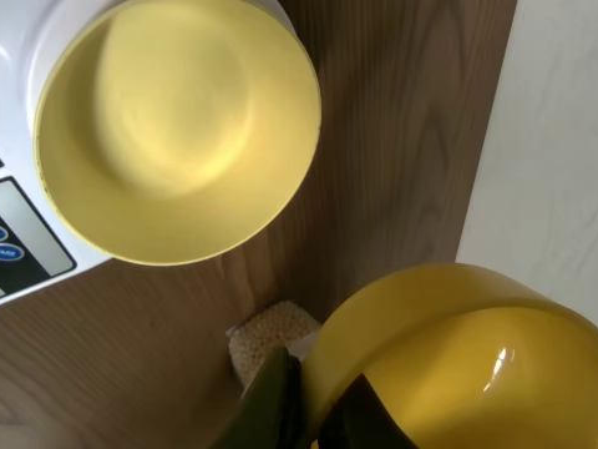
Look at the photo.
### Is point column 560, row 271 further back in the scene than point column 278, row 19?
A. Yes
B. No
A. Yes

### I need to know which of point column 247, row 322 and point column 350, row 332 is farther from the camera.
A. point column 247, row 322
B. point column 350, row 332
A. point column 247, row 322

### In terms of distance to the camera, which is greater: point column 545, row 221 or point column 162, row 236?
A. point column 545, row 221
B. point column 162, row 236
A. point column 545, row 221

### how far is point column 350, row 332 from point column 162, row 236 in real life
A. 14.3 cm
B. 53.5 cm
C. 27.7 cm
A. 14.3 cm

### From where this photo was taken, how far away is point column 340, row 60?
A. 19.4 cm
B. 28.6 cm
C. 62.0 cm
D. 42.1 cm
B. 28.6 cm

